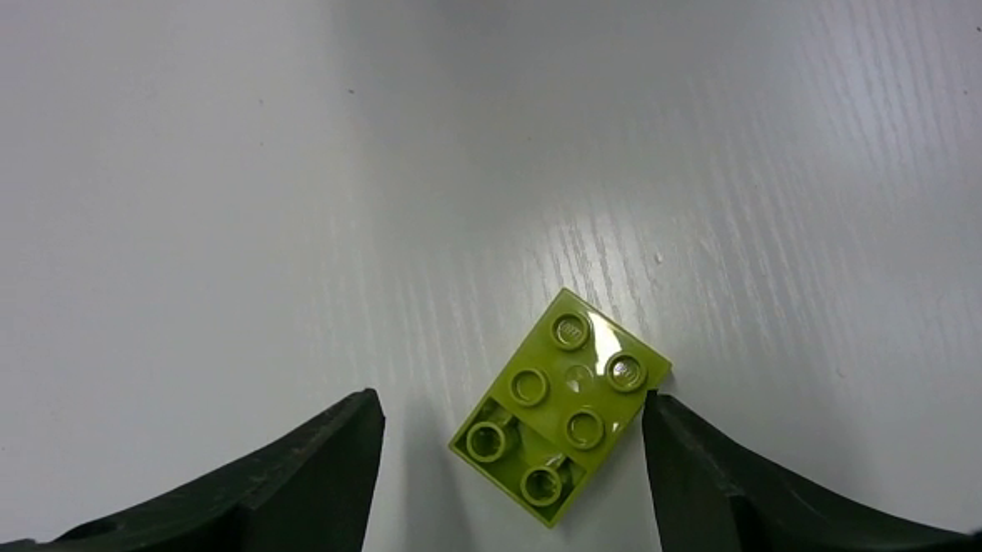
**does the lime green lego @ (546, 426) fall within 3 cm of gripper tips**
Yes.

